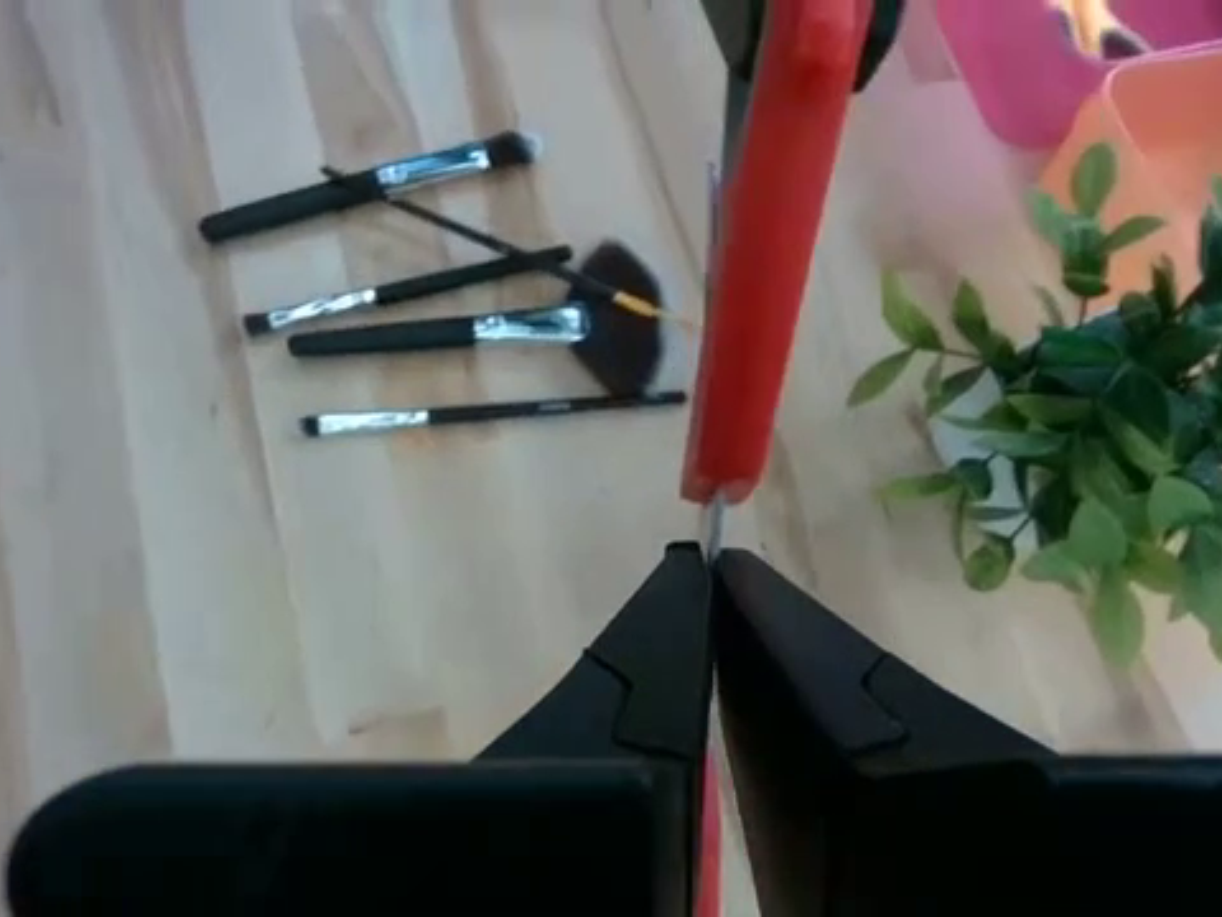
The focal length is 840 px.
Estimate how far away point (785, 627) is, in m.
0.081
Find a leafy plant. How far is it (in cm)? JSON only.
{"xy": [1187, 416], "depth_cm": 22.3}
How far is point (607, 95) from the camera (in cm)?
38.5
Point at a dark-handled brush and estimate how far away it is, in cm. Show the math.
Pixel: (507, 149)
Endpoints: (198, 229), (539, 142)
Size in pixels = √((539 − 198)² + (229 − 142)²) = 352 px
Physical size ≈ 14.4 cm
Distance from the camera = focal length × physical size ÷ size in pixels = 840 × 14.4 ÷ 352 = 34.4 cm
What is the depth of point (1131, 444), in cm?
21.9
